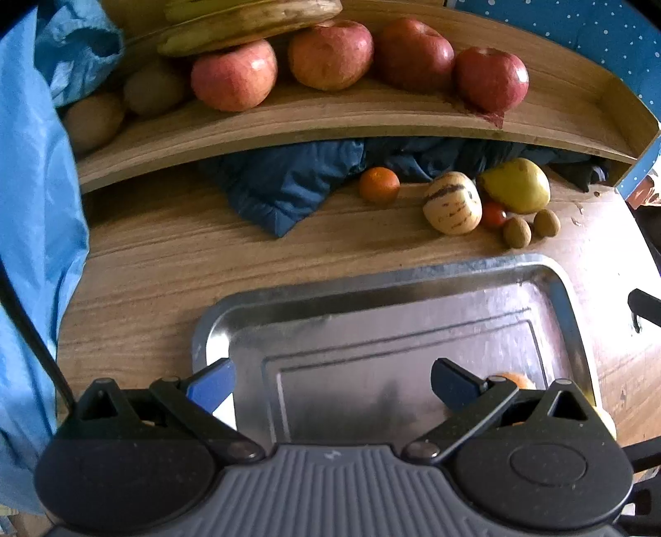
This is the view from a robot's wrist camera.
point (x=549, y=97) z-depth = 24.3 centimetres
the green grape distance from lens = no green grape in view
camera range to point (x=420, y=285) = 20.7 centimetres
